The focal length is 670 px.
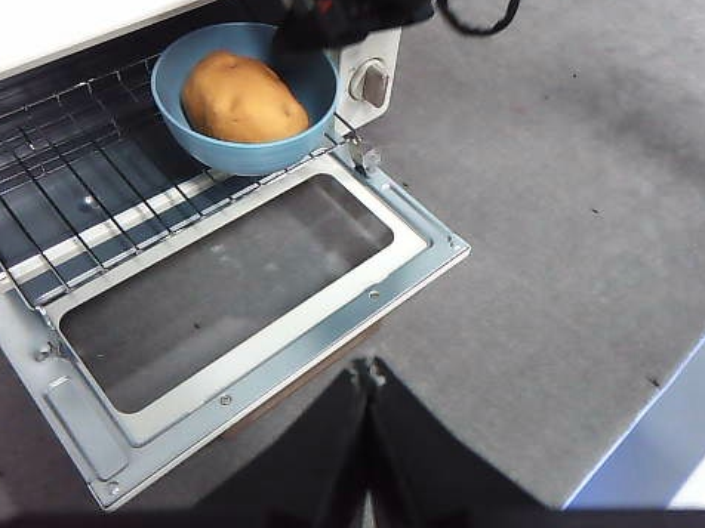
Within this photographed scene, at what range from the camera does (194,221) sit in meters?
0.485

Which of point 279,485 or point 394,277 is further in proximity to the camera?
point 394,277

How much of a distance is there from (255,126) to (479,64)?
0.341 metres

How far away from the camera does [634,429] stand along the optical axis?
461 mm

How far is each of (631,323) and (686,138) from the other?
0.786 feet

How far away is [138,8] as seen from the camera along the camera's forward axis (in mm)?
355

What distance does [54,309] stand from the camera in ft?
1.421

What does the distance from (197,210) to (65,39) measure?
0.556 feet

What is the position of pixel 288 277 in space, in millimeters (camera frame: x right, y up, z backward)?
(-49, -10, -515)

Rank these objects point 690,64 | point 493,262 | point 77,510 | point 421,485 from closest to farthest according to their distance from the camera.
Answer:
point 421,485 < point 77,510 < point 493,262 < point 690,64

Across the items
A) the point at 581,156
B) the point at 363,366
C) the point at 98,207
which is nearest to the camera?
the point at 363,366

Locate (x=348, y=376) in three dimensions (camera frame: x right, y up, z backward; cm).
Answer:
(-0.1, -2.0, -12.0)

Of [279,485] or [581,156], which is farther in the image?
[581,156]

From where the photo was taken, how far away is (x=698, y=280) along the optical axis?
541 millimetres

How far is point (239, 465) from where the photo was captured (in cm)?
42.8

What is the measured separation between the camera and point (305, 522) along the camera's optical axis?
0.240 feet

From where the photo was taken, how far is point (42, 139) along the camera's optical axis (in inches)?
20.75

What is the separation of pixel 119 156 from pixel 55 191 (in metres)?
0.056

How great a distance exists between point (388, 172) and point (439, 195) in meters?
0.050

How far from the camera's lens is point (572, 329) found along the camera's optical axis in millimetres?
504

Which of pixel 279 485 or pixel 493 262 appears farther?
pixel 493 262

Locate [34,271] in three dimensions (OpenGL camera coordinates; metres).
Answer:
(-0.207, -0.005, -0.445)
